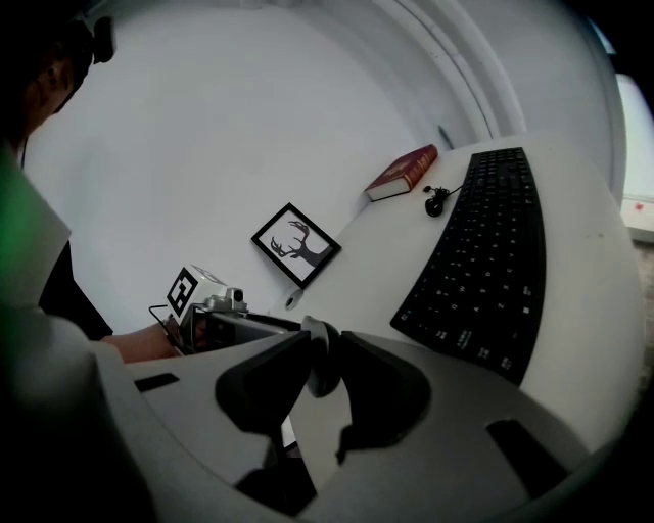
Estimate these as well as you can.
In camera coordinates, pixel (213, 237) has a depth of 14.5 in.
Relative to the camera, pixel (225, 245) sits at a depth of 15.2 in.
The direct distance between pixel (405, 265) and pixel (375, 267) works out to 2.3 in.
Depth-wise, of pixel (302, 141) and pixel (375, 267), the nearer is pixel (375, 267).
